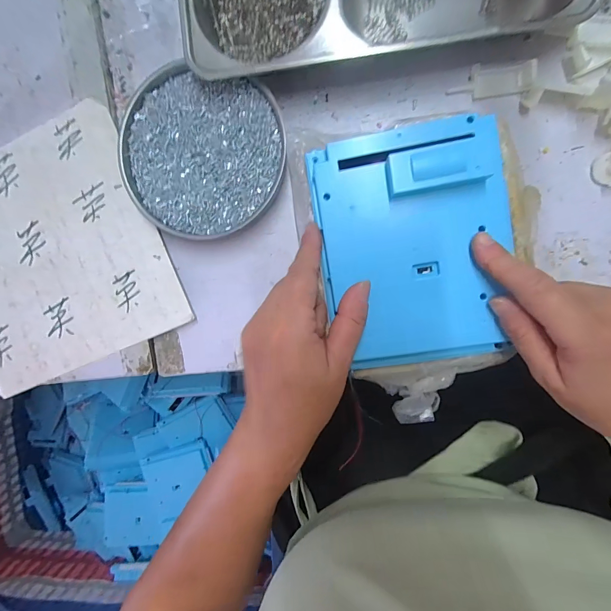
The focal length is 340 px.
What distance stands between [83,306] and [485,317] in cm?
33.9

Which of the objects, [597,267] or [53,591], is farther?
[53,591]

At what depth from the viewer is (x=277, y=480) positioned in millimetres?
226

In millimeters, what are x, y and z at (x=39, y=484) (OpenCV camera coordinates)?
(-744, 501, 958)

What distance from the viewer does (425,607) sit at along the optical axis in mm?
170

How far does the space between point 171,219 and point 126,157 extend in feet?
0.210

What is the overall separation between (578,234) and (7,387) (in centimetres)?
52.9

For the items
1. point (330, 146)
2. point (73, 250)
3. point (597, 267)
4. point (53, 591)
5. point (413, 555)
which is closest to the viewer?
point (413, 555)

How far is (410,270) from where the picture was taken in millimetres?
235

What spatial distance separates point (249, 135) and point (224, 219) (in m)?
0.070

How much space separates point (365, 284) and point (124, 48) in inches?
11.49

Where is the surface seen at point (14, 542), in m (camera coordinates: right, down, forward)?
(-0.796, 0.647, 0.936)

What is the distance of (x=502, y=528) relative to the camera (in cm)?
20.3

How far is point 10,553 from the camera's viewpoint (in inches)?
35.17

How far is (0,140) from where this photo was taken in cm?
31.7

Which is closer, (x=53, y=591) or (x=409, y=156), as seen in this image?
(x=409, y=156)

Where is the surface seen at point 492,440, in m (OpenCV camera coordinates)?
(0.176, 0.128, 0.323)

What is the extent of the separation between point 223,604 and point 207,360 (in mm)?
189

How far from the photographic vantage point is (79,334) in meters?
0.322

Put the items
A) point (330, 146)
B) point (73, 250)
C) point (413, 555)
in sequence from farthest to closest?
point (73, 250)
point (330, 146)
point (413, 555)

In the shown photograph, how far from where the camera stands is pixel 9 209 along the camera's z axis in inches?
12.59

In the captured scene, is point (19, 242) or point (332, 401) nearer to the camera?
point (332, 401)

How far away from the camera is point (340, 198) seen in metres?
0.233
